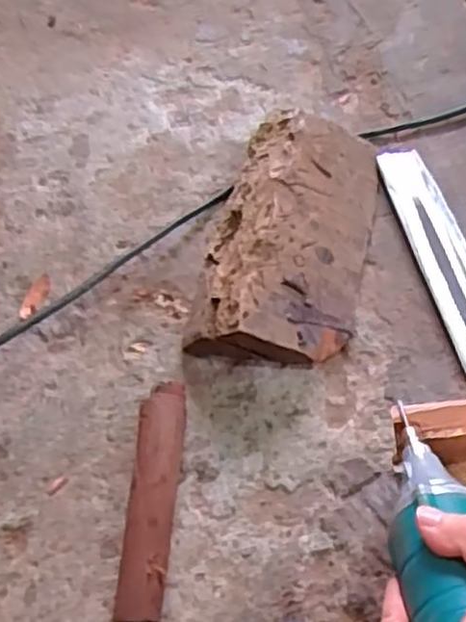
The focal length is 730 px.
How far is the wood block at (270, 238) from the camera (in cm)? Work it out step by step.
Endpoints: (327, 119), (261, 359)
Actual size ≈ 19.3 cm
Size in pixels = sqrt((327 - 261)^2 + (359 - 119)^2) = 249 px
Depth = focal length * actual size / size in pixels = 730 * 19.3 / 249 = 56.6 cm
